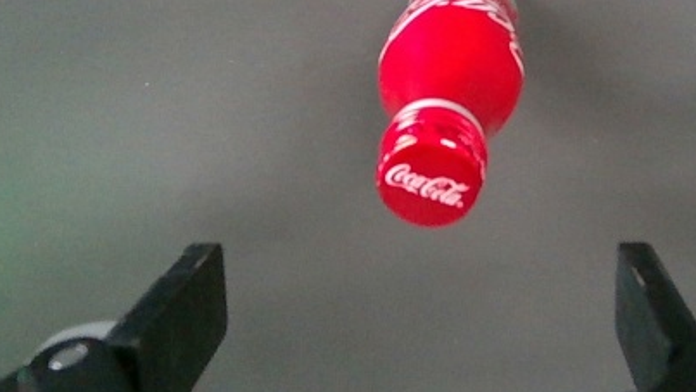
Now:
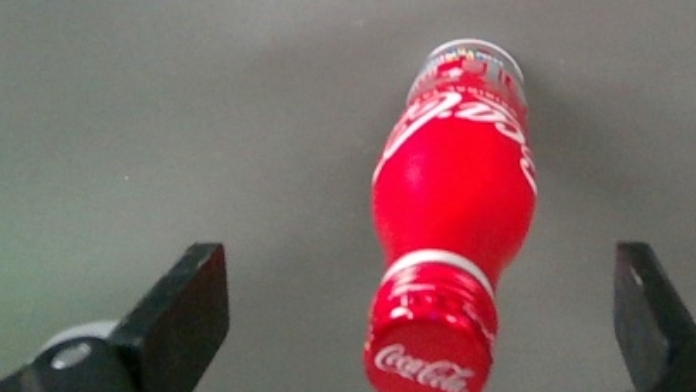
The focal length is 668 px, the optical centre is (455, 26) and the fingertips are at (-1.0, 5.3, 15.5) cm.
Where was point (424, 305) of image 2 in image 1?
[425, 132]
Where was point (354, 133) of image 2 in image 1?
[360, 42]
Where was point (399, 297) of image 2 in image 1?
[405, 129]
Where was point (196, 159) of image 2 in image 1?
[211, 66]
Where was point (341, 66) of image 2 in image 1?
out of view
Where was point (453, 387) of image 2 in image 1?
[450, 200]
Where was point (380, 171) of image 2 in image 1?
[386, 51]
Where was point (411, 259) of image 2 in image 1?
[414, 106]
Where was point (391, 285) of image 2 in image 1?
[397, 124]
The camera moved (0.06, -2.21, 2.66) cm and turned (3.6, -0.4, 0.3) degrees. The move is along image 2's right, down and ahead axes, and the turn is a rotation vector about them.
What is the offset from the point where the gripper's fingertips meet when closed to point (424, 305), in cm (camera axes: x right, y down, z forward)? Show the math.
Match in image 1: (425, 132)
Lens distortion: small
With the camera's turn undone = (425, 132) rotated by (-3.6, 0.4, -0.3) degrees = (430, 176)
Shift in y = 176 - 305 = -129 px
Pixels from centre = 176 - 26 = 150 px
Depth = (focal length * move down - pixels from centre * move ahead) / shift = (668 * (-2.21) - 150 * 2.66) / (-129) = (-1476.28 - 399) / (-129) = -1875.28 / (-129) = 14.5 cm
Right of the camera = (x - centre x) * depth / focal length = (424 - 455) * 14.5 / 668 = -0.7 cm
Down from the camera = (y - centre y) * depth / focal length = (305 - 26) * 14.5 / 668 = 6.1 cm
From the fingertips = (right, down, depth) - fingertips = (-0.7, 6.1, 14.5) - (-1.0, 5.3, 15.5) = (0.3, 0.8, -1.0) cm
Would the fingertips close on that exact spot? yes
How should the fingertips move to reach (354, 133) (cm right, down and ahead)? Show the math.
Match in image 1: (360, 42)
Lens distortion: small
With the camera's turn undone = (360, 42) rotated by (-3.6, 0.4, -0.3) degrees = (365, 85)
Shift in y = 85 - 133 = -48 px
Pixels from centre = 85 - 26 = 59 px
Depth = (focal length * move down - pixels from centre * move ahead) / shift = (668 * (-2.21) - 59 * 2.66) / (-48) = (-1476.28 - 156.94) / (-48) = -1633.22 / (-48) = 34.0 cm
Right of the camera = (x - centre x) * depth / focal length = (354 - 455) * 34.0 / 668 = -5.1 cm
Down from the camera = (y - centre y) * depth / focal length = (133 - 26) * 34.0 / 668 = 5.4 cm
From the fingertips = (right, down, depth) - fingertips = (-5.1, 5.4, 34.0) - (-1.0, 5.3, 15.5) = (-4.1, 0.1, 18.5) cm
Would the fingertips close on that exact spot? no
